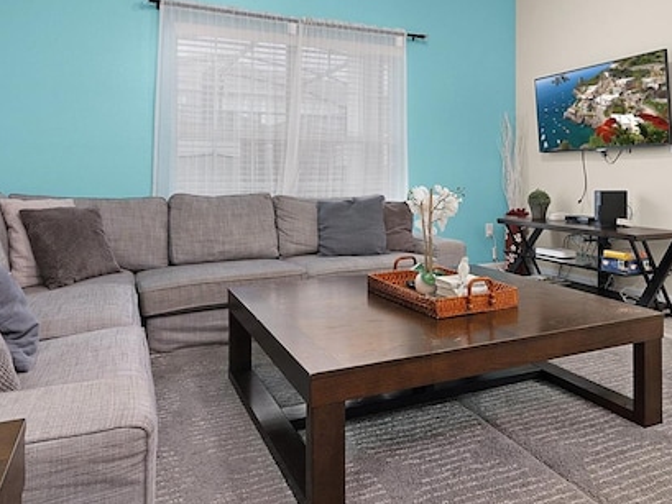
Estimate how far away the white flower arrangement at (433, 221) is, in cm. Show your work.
Edges: (446, 187), (417, 278)
True span ≈ 37.2 cm
Span in the image = √((446 − 417)² + (278 − 187)²) = 96 px
Focal length ≈ 500 px
Depth = focal length × true span ÷ span in the image = 500 × 37.2 ÷ 96 = 193.8 cm
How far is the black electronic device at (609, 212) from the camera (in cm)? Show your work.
Edges: (611, 190), (611, 229)
True span ≈ 26.9 cm
Span in the image = 229 − 190 = 39 px
Depth = focal length × true span ÷ span in the image = 500 × 26.9 ÷ 39 = 344.9 cm
